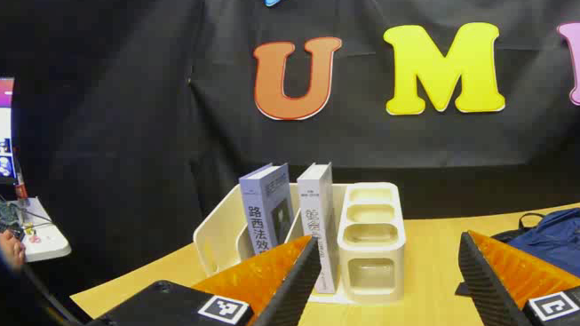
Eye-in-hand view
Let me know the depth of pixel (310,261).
0.138 m

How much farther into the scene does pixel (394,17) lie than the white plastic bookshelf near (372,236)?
0.263 m

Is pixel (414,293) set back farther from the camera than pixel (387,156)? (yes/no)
No

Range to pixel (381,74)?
0.744 m

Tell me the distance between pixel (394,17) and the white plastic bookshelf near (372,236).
0.703 m

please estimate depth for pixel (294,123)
0.884 m

